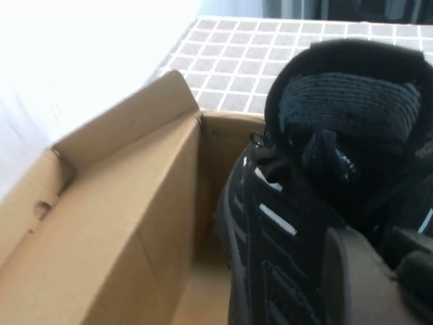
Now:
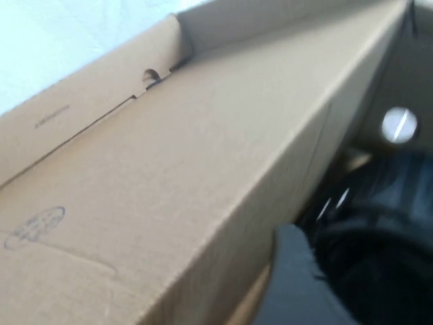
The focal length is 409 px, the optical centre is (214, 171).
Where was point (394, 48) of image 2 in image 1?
[207, 143]
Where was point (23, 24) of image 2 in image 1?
out of view
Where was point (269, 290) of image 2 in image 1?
on the gripper
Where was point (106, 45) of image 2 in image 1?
out of view
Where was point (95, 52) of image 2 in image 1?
out of view
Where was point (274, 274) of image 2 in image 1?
on the gripper
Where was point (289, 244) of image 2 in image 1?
on the gripper
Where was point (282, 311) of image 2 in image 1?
on the gripper
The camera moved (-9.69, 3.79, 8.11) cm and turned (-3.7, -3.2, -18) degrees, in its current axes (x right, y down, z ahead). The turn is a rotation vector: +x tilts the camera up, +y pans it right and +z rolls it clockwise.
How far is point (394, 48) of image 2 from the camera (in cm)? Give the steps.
In image 1: (207, 143)
Lens distortion: small
Without the rotation = (207, 143) rotated by (3.7, 3.2, 18) degrees = (243, 119)
Shift in x = 243 - 394 = -151 px
Pixels from centre = 243 - 214 = 29 px
Depth = (focal length * move right - pixels from centre * move ahead) / shift = (409 * (-9.69) - 29 * 8.11) / (-151) = (-3963.21 - 235.19) / (-151) = -4198.4 / (-151) = 27.8 cm
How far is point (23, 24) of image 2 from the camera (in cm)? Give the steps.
In image 1: out of view, so can't triangulate
Depth: about 26.9 cm
